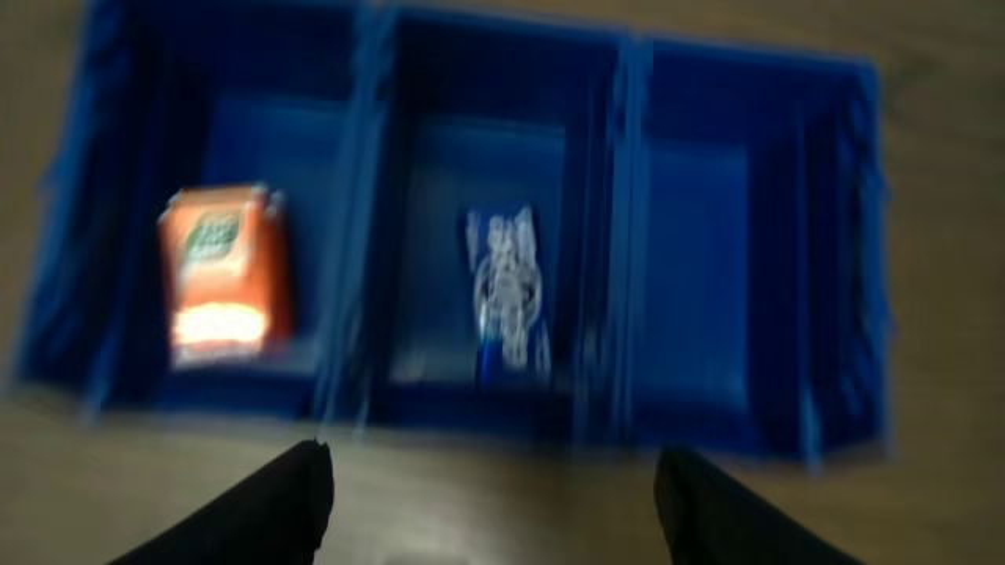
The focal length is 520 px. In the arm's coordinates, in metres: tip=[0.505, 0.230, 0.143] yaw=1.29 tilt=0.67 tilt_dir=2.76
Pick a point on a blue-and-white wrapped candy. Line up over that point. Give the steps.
Blue-and-white wrapped candy: pixel (509, 295)
Spot straight below the gripper: (476, 404)
Offset right in the image ≈ 0.012 m
Offset up in the image ≈ 0.049 m
Image right, in the arm's axes = (cos(yaw), sin(yaw)) = (cos(1.29), sin(1.29)) = (0.277, 0.961)
Image up, in the arm's axes = (-sin(yaw), cos(yaw)) = (-0.961, 0.277)
Move = offset right · image right + offset up · image up = 0.012 · (0.277, 0.961) + 0.049 · (-0.961, 0.277) = (-0.044, 0.025) m
Goal = tip + move = (0.505, 0.230) + (-0.044, 0.025) = (0.461, 0.255) m
Distance to move = √((-0.044)² + 0.025²) = 0.051 m
Lined up before the move (within 0.02 m)? 0.051 ≥ 0.02, so no
